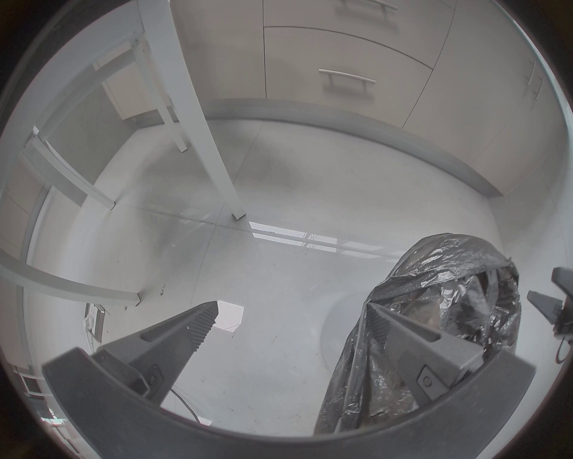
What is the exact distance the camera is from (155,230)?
0.331 meters

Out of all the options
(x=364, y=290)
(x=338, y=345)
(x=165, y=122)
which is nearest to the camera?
(x=338, y=345)

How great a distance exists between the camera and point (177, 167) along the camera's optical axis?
16.58 inches

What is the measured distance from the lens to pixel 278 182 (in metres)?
0.399

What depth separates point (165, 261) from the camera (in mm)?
303

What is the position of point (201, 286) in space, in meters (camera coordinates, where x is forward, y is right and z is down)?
(0.287, -0.178, 0.119)

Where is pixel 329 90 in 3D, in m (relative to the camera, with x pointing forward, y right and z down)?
(0.345, 0.124, -0.405)

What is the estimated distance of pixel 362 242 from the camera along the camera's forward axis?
33.8cm

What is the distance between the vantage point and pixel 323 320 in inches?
10.62

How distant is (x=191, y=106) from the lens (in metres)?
0.120

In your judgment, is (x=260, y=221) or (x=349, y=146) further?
(x=349, y=146)

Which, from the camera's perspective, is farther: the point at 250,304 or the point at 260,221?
the point at 260,221

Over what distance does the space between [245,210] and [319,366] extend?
37.3 cm

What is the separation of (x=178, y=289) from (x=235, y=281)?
0.435 ft

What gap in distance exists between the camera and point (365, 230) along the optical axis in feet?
1.150

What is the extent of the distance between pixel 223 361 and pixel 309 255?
11.03 inches

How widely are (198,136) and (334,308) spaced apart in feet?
1.182

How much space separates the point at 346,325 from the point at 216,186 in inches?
13.90

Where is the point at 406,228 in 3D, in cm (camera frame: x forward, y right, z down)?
(35.8, 33.0, -0.3)

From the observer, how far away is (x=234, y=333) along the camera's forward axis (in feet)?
0.834

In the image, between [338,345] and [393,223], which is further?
[393,223]

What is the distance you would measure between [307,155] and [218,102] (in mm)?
406

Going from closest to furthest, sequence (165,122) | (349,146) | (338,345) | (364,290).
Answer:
(338,345), (364,290), (165,122), (349,146)
